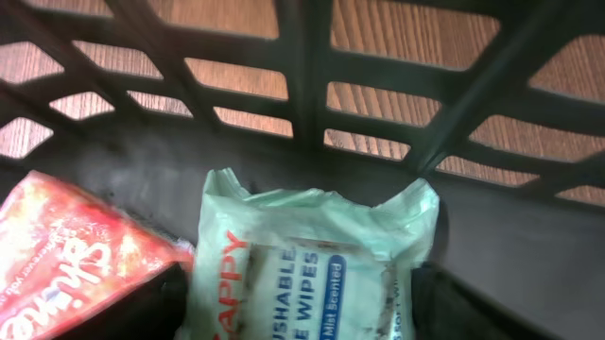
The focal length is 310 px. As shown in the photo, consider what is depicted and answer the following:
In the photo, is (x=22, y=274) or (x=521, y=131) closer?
(x=22, y=274)

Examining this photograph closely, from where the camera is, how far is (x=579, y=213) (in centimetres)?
11.3

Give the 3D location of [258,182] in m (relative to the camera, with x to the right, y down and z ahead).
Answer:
(-0.017, 0.004, 0.115)

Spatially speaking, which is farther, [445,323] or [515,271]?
[515,271]

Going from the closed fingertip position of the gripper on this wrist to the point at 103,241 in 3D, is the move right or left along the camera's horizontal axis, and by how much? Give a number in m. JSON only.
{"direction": "left", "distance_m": 0.060}

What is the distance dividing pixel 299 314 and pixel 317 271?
0.012 m

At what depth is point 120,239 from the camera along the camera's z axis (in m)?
0.093

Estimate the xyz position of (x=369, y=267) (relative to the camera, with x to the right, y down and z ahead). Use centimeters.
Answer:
(1.9, 2.7, 8.6)

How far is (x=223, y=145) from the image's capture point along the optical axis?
0.118 meters

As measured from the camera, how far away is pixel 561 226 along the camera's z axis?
4.43 inches

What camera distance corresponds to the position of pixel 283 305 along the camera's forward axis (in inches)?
3.29

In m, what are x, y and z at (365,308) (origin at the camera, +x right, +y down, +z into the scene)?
(0.017, 0.038, 0.085)

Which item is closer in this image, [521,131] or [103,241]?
[103,241]

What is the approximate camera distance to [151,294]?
73mm

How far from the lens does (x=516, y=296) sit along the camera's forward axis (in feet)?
0.355

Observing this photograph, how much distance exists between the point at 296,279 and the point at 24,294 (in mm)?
81

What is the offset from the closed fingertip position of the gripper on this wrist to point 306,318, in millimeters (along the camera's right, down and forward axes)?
(2, 7, -12)

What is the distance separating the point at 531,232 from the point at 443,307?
62 millimetres

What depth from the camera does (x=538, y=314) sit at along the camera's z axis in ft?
0.350

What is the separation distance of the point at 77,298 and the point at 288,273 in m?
0.063

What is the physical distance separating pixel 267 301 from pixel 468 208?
8.2cm

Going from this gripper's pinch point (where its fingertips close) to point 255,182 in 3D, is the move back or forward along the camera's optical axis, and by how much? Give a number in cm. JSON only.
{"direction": "forward", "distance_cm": 2.0}

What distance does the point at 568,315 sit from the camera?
10.6 cm

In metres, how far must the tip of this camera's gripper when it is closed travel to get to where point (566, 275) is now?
0.097
